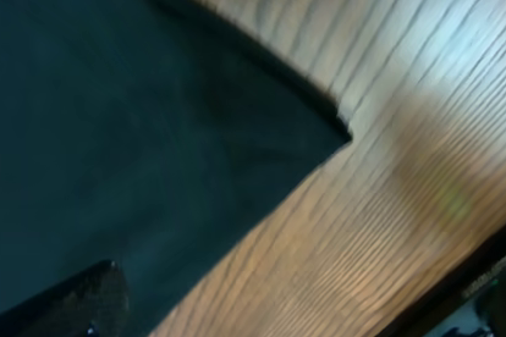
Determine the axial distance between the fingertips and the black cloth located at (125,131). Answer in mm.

105 mm.

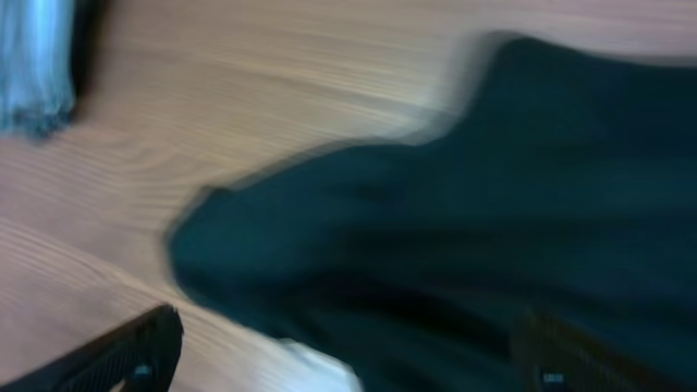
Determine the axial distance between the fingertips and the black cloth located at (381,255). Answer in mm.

164 mm.

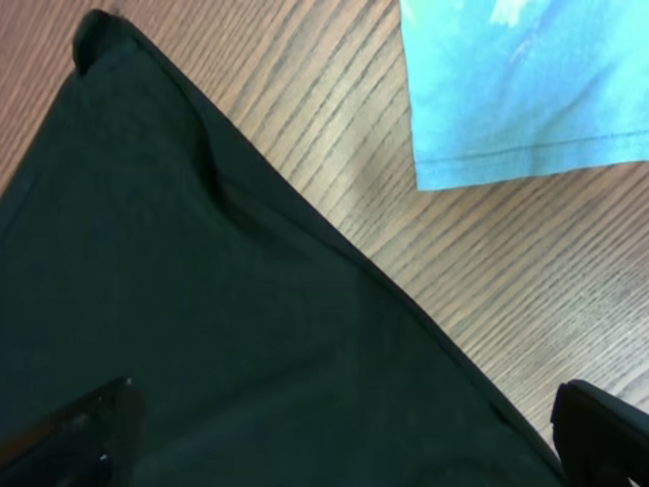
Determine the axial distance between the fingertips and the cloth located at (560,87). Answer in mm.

164 mm.

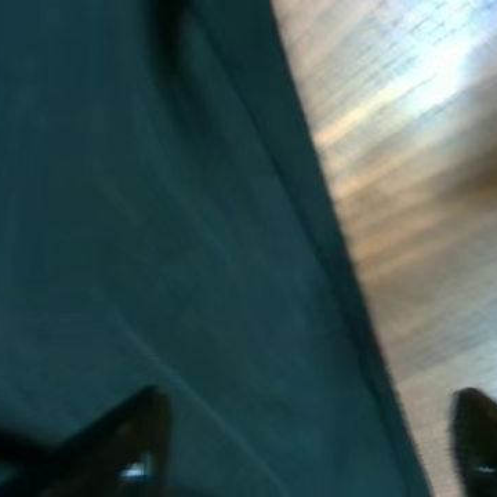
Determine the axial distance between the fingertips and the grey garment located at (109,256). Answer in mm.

111 mm.

